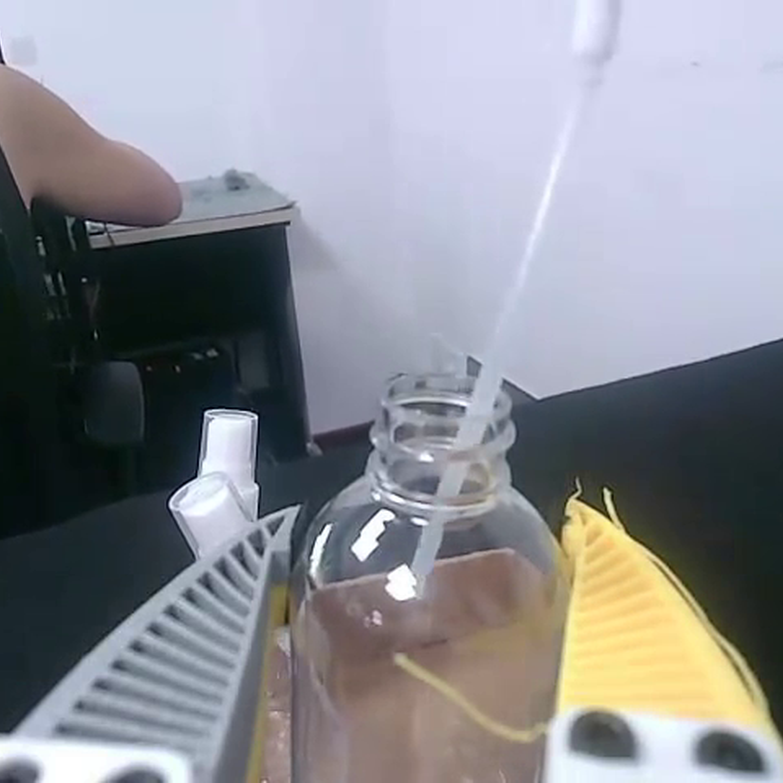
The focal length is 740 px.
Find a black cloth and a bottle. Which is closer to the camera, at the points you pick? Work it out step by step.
Black cloth: at (774, 465), depth: about 49.7 cm
Bottle: at (385, 637), depth: about 10.6 cm
Compare the depths: 10.6 < 49.7
Answer: bottle
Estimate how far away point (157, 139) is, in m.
1.604
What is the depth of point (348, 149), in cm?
160.7
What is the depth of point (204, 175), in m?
1.632
